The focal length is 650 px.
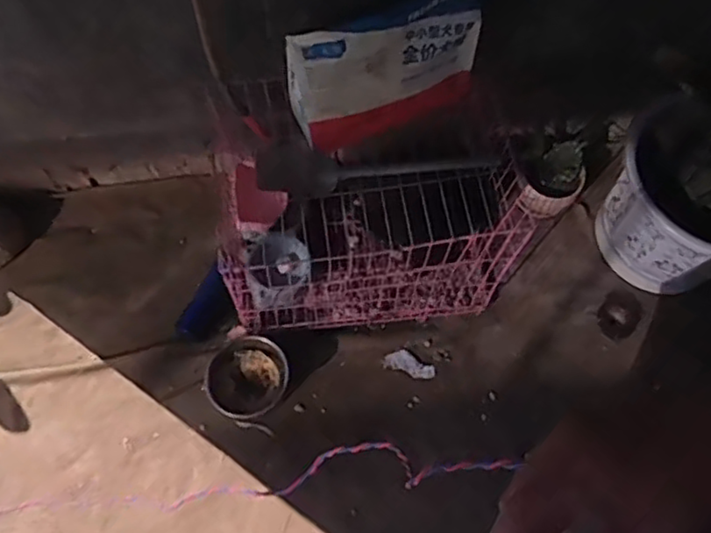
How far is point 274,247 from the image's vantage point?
4.617 ft

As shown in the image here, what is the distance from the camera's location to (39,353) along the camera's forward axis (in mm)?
1407

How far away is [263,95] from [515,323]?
2.346 feet

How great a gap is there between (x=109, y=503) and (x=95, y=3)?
889mm

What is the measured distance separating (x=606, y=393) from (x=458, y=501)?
1.150 ft

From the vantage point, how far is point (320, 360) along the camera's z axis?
1361 mm

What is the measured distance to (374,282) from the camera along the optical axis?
1.325 metres

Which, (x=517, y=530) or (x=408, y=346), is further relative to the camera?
(x=408, y=346)

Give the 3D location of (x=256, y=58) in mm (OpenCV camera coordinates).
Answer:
(-164, -352, 1103)

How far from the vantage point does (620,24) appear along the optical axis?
3.517 ft

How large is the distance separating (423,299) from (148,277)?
607mm

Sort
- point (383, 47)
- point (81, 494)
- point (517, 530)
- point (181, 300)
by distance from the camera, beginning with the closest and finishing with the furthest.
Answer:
point (517, 530) → point (383, 47) → point (81, 494) → point (181, 300)

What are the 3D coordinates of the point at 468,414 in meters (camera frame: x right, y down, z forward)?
(0.238, 0.305, 1.355)

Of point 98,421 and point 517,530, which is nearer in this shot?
point 517,530

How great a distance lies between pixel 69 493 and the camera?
51.13 inches

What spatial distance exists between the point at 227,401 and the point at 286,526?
0.260 metres

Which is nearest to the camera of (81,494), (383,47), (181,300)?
(383,47)

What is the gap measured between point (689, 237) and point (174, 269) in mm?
1057

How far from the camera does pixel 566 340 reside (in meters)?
1.405

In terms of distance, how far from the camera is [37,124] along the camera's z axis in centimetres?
133.5

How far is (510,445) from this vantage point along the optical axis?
133.9 centimetres

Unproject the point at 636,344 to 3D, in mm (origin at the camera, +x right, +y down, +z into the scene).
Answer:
(609, 169, 1370)
